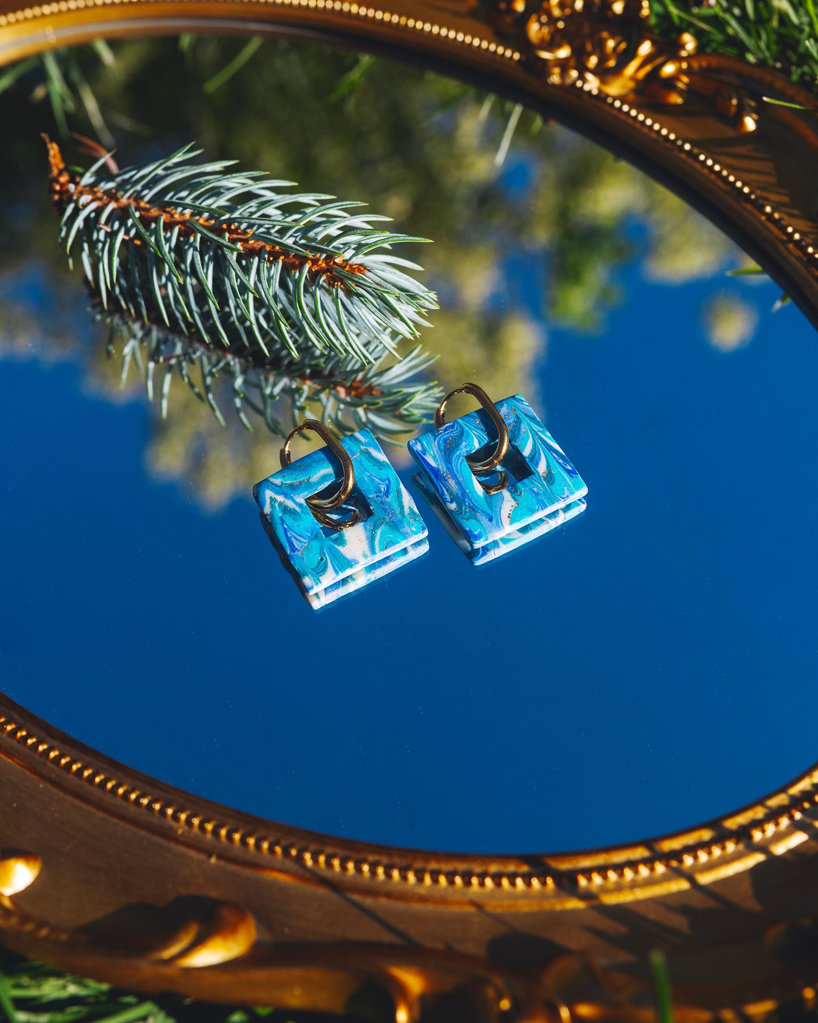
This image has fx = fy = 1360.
Operator: What is the longest dimension of the pair of earrings?
[A] 5 cm
[B] 9 cm
[C] 3 cm
Robot: [A]
Operator: Pick the larger object: the brown branch stem located at [187, 218] or the gold hoop ring located at [346, 482].
[A] the gold hoop ring
[B] the brown branch stem
Robot: [B]
Operator: teleop here, will the polymer clay charm located at [338, 516] fit between the pads at 1 cm open?
[A] No
[B] Yes
Robot: [A]
